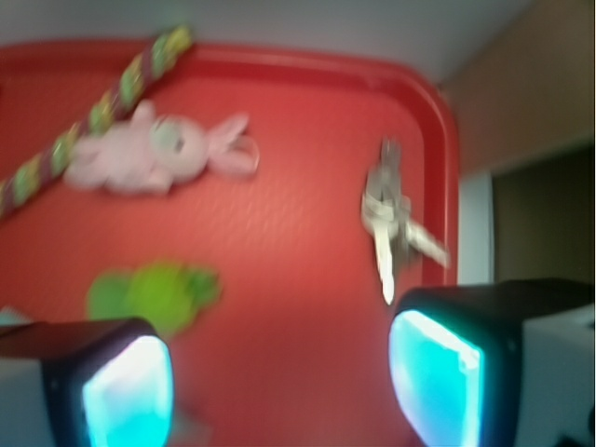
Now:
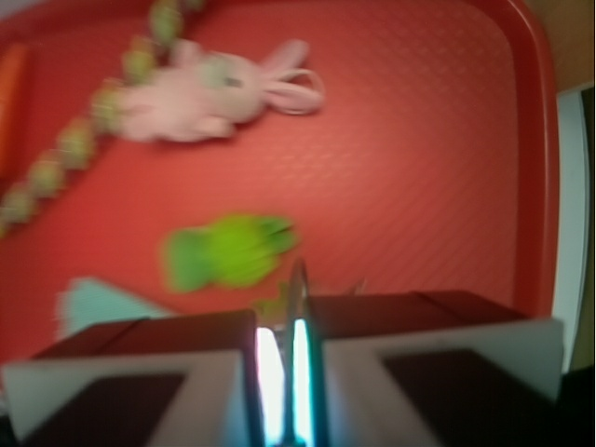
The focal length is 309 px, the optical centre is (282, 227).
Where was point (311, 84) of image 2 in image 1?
[251, 153]
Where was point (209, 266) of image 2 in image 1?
[131, 312]
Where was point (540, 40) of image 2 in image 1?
[448, 132]
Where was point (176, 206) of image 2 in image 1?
[110, 251]
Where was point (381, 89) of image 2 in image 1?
[309, 164]
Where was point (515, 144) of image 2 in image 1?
[424, 220]
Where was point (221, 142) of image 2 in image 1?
[161, 196]
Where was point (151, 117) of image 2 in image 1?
[95, 167]
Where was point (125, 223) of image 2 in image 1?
[57, 262]
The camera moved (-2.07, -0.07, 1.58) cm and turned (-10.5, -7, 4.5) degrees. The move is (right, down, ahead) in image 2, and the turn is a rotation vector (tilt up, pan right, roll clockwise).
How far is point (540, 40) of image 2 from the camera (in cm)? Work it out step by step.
Match in image 1: (448, 132)
Lens distortion: too large to triangulate
Depth ≈ 15.8 cm
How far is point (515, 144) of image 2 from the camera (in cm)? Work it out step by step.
Match in image 1: (424, 220)
Lens distortion: too large to triangulate
Depth ≈ 17.9 cm
